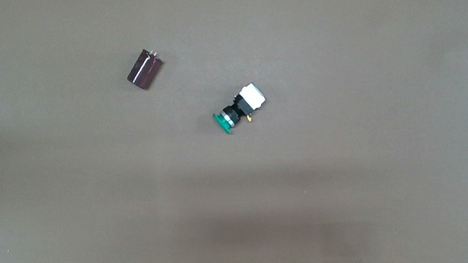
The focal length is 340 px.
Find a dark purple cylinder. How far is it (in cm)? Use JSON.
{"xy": [145, 69], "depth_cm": 49.9}
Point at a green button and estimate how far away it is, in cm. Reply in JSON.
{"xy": [239, 108], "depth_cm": 51.0}
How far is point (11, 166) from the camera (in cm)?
54.3
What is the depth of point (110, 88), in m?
0.524
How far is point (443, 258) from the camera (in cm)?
56.6
